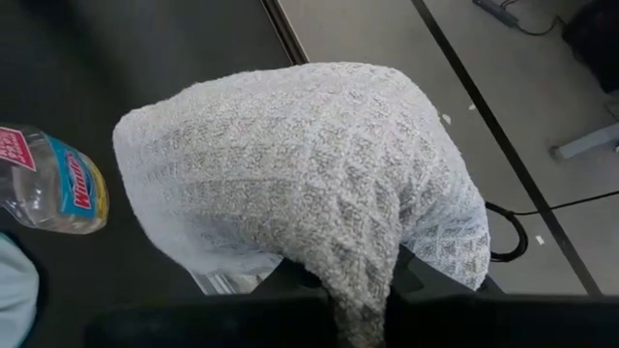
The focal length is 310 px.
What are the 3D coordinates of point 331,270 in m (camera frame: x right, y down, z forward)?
(0.004, 0.020, 0.066)

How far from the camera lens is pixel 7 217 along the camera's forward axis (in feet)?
1.291

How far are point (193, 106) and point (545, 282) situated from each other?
1920 mm

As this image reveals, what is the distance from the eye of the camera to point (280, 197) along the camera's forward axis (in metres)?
0.071

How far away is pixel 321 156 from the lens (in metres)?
0.071

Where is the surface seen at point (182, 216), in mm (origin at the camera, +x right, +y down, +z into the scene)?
(-39, 12, 96)

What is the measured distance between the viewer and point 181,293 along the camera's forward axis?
1.328 feet

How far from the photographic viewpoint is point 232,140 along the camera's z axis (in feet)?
0.273

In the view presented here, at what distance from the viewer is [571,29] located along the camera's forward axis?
2.025m

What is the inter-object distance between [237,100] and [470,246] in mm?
87

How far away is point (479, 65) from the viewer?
1794 mm

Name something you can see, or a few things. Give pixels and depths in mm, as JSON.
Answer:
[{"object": "towel", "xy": [310, 184], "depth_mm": 69}]

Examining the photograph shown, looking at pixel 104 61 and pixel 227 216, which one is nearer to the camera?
pixel 227 216

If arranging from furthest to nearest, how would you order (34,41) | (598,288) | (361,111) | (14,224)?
(598,288)
(34,41)
(14,224)
(361,111)

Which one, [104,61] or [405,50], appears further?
[405,50]

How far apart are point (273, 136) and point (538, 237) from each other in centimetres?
191.3

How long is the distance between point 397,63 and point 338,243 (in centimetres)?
179.5

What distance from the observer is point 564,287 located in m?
1.519
